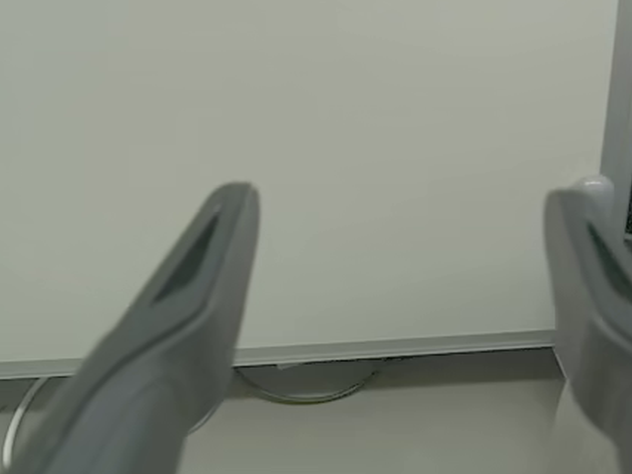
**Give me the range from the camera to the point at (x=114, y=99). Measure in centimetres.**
55.9cm

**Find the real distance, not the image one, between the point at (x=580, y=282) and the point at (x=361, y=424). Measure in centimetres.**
64.4cm

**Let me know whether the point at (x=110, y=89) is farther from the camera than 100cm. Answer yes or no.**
No

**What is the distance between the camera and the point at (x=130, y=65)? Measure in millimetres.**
543mm

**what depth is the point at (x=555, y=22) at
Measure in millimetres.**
508mm

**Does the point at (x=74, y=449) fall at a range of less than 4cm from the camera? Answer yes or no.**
No

